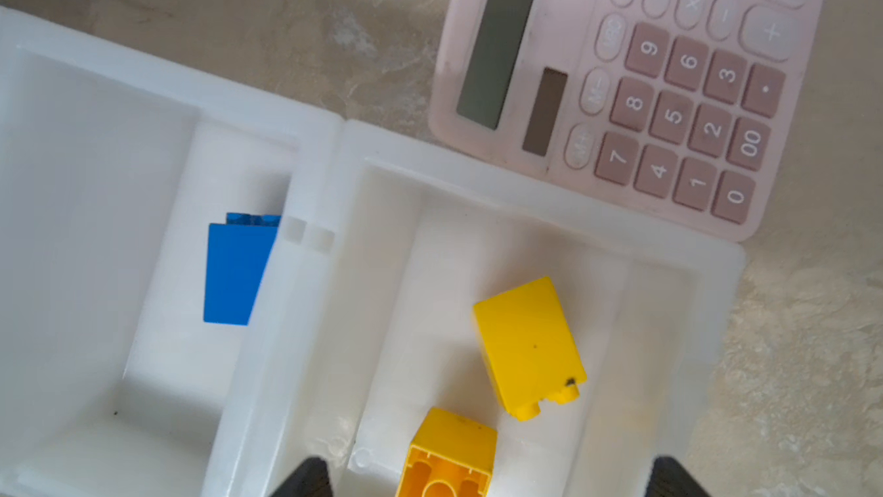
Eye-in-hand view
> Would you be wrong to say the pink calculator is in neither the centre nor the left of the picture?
No.
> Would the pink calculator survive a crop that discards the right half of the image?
No.
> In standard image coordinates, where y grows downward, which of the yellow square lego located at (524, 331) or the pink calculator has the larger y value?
The yellow square lego.
